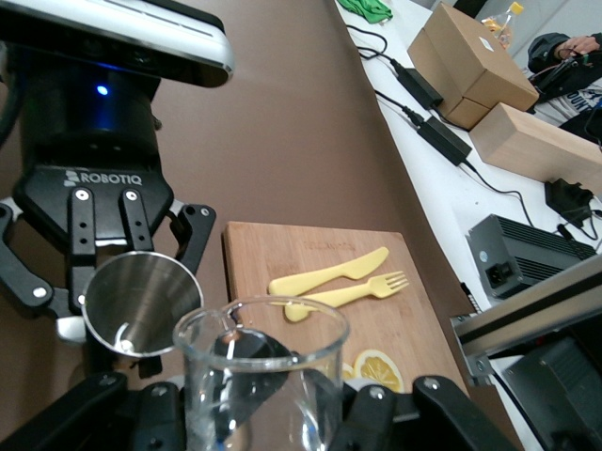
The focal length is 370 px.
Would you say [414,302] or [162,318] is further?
[414,302]

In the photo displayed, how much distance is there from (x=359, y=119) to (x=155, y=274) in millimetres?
539

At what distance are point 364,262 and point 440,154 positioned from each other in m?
0.401

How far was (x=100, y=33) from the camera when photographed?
0.158 m

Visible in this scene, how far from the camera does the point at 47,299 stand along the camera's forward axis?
0.536 feet

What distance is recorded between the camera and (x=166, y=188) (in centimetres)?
21.7

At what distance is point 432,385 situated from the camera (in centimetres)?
10.6

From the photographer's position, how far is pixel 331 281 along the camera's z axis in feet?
1.271

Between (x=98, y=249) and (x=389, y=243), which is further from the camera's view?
(x=389, y=243)

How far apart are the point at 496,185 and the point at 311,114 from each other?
16.74 inches

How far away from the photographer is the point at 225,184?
42.7cm

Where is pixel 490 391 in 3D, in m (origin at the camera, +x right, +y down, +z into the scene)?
(0.219, 0.193, 0.424)

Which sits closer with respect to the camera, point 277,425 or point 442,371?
point 277,425

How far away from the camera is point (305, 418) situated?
11.1cm

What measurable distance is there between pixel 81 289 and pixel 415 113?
69.3 centimetres

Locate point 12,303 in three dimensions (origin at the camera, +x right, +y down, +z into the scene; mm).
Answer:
(-133, 35, 165)

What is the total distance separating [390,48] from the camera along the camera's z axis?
3.030ft

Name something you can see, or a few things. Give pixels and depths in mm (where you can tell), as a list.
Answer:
- jigger (142, 301): 180 mm
- glass (263, 376)
